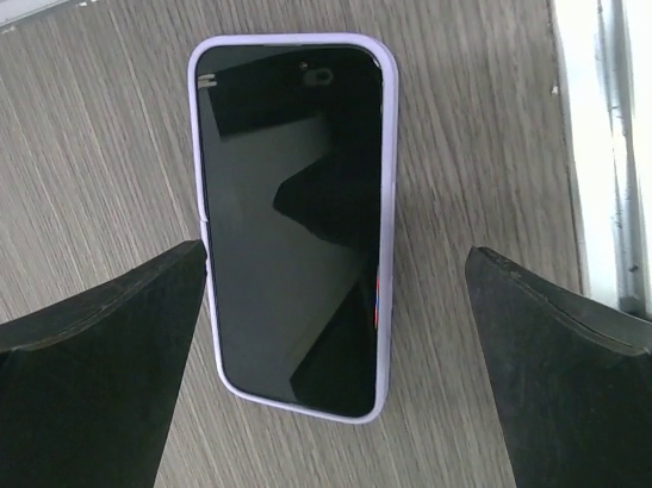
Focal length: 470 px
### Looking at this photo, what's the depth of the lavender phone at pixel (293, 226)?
I'd estimate 17.8 cm.

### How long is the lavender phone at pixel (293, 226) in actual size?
close to 15.3 cm

